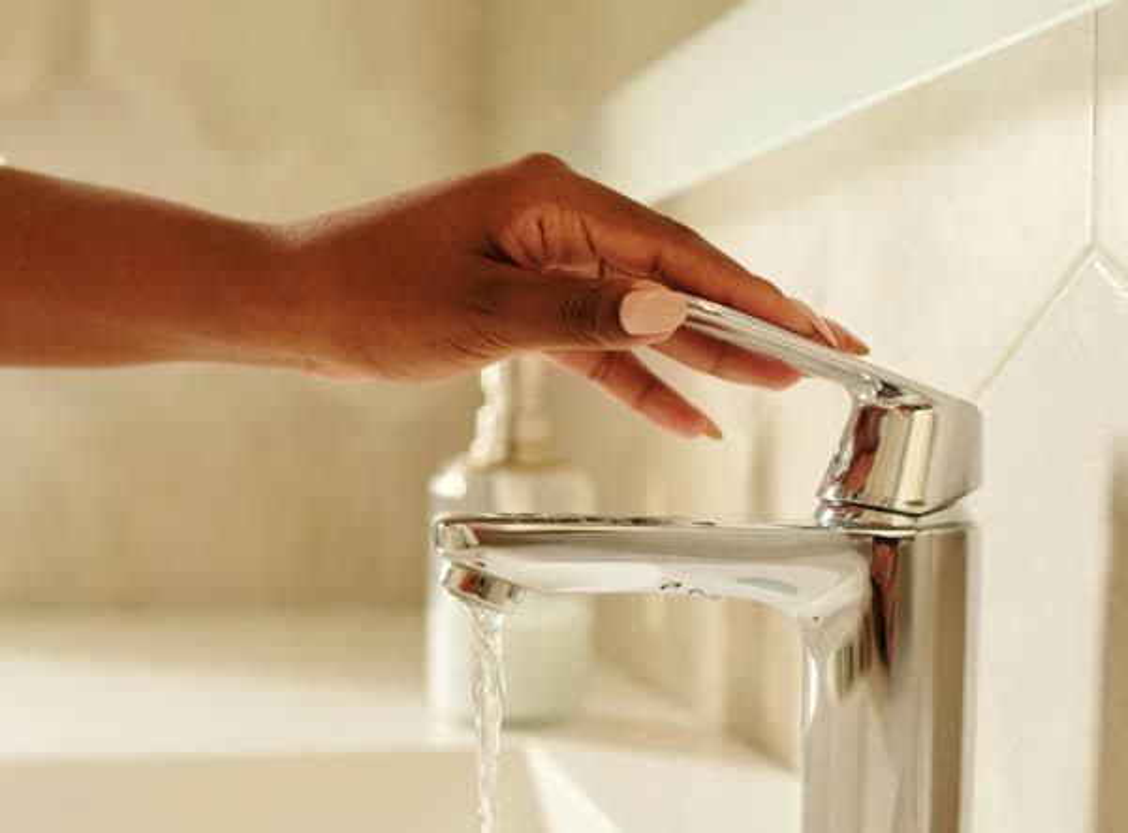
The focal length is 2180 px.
Query: Is the soap dispenser at pixel (x=491, y=489) bigger than the faucet spout at pixel (x=653, y=561), or the other way around? Reply in plain English.
Result: my pick is the soap dispenser
Query: Jaw opening for the soap dispenser at pixel (x=491, y=489)? A rough figure will do. Reply in plain English.
Result: Around 3 inches, I'd say.
Query: Determine whether the faucet lever at pixel (x=880, y=422) is wider than 4 inches. True or false?
Result: False
Query: How long is the faucet lever at pixel (x=880, y=422) physically? A rough figure will do. Reply in plain English.
Result: Roughly 4 inches.
Query: How do the faucet lever at pixel (x=880, y=422) and the soap dispenser at pixel (x=491, y=489) compare, which is closer to the camera? Reply in plain English.
Result: Closer: the faucet lever
